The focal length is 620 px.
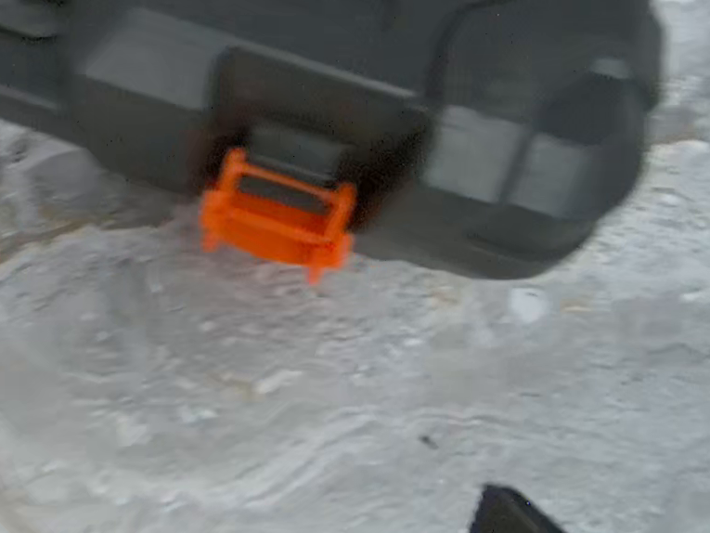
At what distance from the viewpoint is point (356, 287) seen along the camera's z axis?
209 millimetres

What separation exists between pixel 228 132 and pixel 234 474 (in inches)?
3.74

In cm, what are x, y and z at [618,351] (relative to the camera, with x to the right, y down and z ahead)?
(7.9, 2.3, 23.8)

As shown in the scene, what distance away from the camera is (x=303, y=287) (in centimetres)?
20.3

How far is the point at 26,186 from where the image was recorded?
176mm

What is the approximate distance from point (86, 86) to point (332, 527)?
135mm

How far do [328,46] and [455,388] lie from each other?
121 millimetres

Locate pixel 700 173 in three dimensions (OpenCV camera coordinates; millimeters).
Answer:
(118, -34, 266)

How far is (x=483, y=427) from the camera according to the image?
216 mm

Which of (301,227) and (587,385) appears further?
(587,385)

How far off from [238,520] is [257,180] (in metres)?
0.093

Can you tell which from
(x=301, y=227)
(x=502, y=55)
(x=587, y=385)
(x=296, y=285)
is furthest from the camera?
(x=587, y=385)

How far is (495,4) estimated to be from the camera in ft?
0.456

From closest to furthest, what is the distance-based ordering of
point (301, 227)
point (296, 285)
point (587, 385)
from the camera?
point (301, 227), point (296, 285), point (587, 385)

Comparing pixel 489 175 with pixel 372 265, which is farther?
pixel 372 265

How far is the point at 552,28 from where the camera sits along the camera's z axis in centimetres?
14.1

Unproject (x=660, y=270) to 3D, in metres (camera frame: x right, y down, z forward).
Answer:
(0.097, -0.002, 0.251)

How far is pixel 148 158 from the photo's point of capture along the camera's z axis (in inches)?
5.69

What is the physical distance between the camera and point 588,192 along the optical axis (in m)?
0.147

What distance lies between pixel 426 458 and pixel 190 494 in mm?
71

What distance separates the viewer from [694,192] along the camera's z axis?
26.3 centimetres

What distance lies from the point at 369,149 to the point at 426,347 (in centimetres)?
8.5

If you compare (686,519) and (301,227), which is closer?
(301,227)
